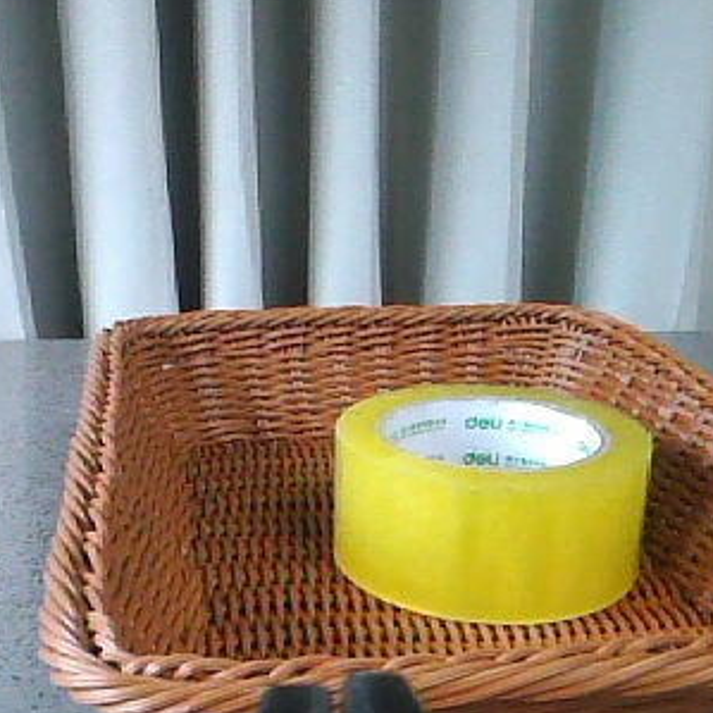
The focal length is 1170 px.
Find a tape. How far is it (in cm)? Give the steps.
Pixel: (490, 501)
Opposite edges: (338, 501), (643, 507)
Span in pixels = √((643 - 338)² + (507 - 501)²) = 305 px
Physical span ≈ 10.3 cm
Depth = focal length · physical span / span in pixels = 1170 · 10.3 / 305 = 39.5 cm
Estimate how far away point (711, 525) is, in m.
0.409
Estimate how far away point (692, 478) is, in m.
0.429
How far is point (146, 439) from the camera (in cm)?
46.2
